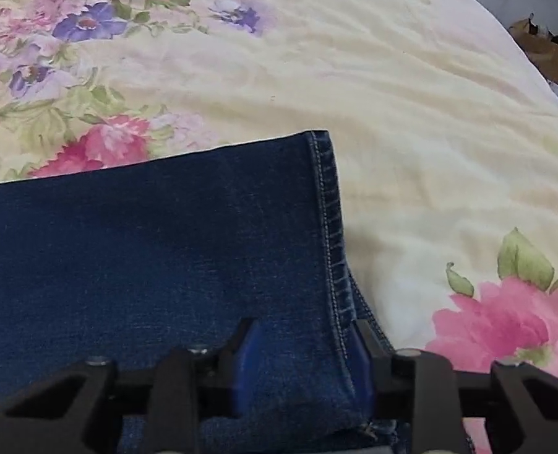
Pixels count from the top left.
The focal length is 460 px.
Prompt: Is the surface at (x=412, y=70) or is the surface at (x=195, y=291) the farther one from the camera?
Response: the surface at (x=412, y=70)

Prompt: Depth reading at the surface at (x=15, y=305)? Roughly is fine.
Response: about 9 in

Prompt: distance from camera to the surface at (x=45, y=127)? Roughly is fine.
Response: about 13 in

Prompt: Which is the closer of the two, the surface at (x=40, y=216) or the surface at (x=531, y=197)?
Response: the surface at (x=40, y=216)

Prompt: In this picture, how far from the camera is the surface at (x=80, y=251)? Roughly is fine.
Response: about 9 in

Prompt: How much is the distance from the surface at (x=195, y=291) to the surface at (x=40, y=216)? Roughly is fine.
Response: about 4 in

